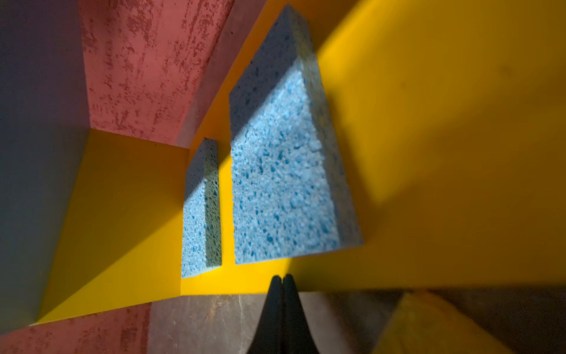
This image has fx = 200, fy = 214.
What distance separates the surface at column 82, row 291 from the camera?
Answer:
198 millimetres or so.
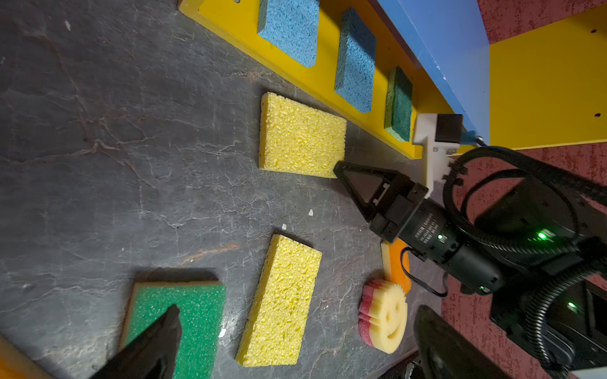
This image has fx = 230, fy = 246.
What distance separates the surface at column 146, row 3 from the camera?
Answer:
180 millimetres or so.
